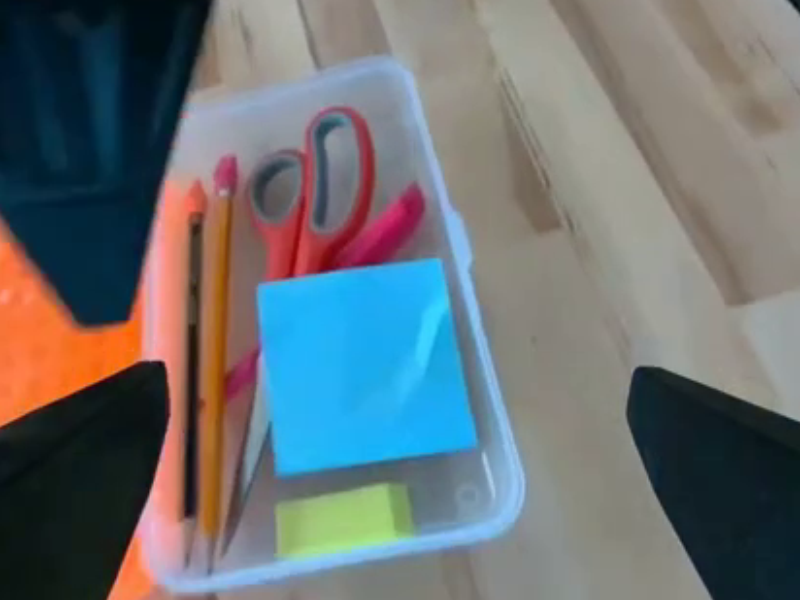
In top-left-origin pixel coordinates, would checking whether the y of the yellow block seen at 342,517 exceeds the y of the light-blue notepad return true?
yes
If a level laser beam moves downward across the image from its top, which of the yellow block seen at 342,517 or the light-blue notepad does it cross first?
the light-blue notepad
